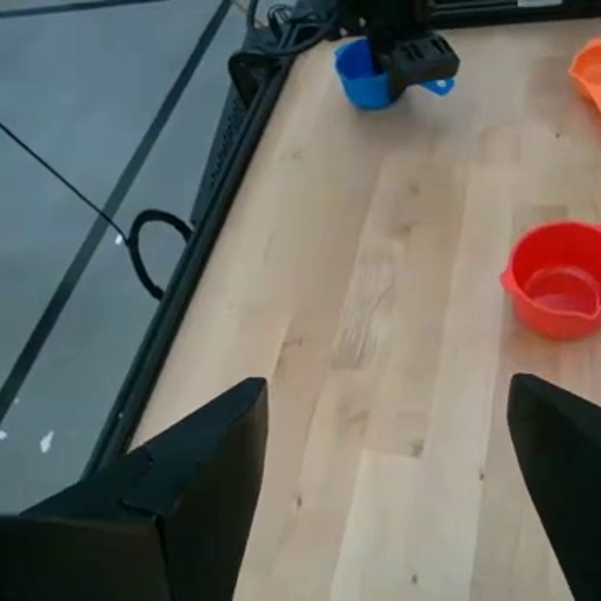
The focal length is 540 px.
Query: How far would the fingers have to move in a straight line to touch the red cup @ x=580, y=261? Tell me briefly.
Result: The red cup @ x=580, y=261 sits 38.0cm from the gripper's fingertips.
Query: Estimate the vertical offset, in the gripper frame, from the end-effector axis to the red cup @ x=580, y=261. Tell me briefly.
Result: Move 6.1cm down.
